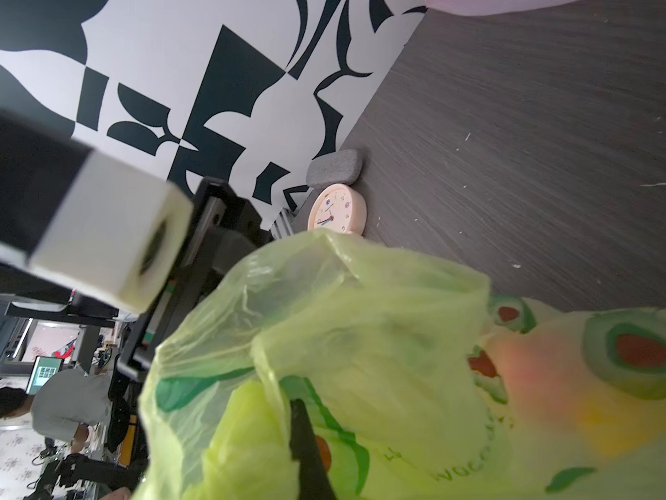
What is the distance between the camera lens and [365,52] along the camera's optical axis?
584 millimetres

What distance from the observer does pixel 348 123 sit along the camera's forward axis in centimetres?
66.4

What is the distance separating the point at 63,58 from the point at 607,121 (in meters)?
0.706

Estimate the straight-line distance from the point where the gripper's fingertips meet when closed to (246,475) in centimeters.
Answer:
3.0

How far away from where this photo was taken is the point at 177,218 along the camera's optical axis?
0.231 ft

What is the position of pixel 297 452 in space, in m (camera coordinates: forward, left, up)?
(0.072, 0.010, -0.050)

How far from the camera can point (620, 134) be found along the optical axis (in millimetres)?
296

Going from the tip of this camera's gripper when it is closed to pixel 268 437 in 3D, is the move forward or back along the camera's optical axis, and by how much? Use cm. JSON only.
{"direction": "back", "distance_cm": 1.8}

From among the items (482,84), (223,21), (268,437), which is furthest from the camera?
(223,21)

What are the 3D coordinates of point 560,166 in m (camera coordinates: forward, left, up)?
(0.322, -0.230, 0.080)

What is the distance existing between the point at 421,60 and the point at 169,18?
0.419 meters

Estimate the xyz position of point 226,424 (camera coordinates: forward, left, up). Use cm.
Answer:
(7.8, 3.2, -4.8)

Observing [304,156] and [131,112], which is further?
[304,156]

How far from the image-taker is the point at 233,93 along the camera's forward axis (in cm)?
52.5

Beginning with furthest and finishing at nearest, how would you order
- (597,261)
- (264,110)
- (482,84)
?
(264,110) > (482,84) > (597,261)

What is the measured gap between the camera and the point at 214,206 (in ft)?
0.452

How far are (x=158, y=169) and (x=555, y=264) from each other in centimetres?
65.2

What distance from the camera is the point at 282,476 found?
66mm

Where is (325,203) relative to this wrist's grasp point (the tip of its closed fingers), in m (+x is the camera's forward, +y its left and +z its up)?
(0.462, 0.007, 0.137)

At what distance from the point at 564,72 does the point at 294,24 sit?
1.349 ft

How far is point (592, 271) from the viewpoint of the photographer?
0.934 ft

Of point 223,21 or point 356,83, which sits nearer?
point 223,21

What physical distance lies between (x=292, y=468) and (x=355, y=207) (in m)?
0.441

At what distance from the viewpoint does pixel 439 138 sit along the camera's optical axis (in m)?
0.437

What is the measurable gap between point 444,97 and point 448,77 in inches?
1.18

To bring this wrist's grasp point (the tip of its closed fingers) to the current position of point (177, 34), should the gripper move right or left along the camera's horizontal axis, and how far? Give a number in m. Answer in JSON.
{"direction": "left", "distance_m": 0.247}

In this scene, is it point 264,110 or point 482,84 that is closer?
point 482,84
